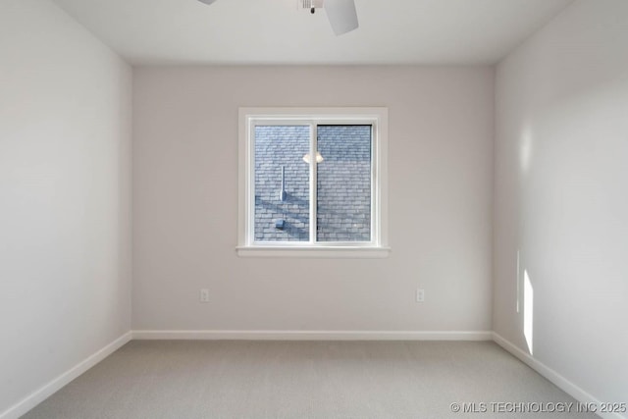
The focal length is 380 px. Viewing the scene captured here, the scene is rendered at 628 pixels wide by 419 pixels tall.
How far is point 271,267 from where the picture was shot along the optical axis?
351 cm

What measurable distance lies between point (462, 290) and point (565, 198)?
4.30ft

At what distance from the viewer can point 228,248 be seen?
3512mm

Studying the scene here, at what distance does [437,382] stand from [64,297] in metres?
2.64

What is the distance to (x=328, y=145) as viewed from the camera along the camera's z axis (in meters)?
3.64

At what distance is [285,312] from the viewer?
11.5ft

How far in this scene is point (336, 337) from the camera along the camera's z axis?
3469mm

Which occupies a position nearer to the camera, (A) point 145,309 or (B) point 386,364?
(B) point 386,364

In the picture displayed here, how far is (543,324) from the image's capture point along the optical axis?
2.73 meters

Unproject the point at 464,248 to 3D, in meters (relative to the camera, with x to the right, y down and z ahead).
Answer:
(1.39, 0.36, 3.49)

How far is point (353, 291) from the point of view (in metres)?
3.50

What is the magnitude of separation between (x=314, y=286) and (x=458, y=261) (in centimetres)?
135

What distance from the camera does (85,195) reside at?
283 cm

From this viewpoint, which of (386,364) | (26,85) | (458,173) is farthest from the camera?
(458,173)

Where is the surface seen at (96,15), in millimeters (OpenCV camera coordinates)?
(-1494, -1335, 2605)

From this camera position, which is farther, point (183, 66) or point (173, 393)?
point (183, 66)

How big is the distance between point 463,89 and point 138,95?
299 centimetres

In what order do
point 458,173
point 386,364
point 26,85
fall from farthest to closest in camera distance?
point 458,173
point 386,364
point 26,85

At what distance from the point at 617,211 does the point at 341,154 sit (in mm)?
2157

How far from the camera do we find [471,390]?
2.54 m

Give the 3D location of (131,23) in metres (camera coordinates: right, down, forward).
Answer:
(-1.29, -1.33, 2.70)

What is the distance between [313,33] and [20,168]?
2125 millimetres

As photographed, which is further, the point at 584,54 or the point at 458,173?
the point at 458,173
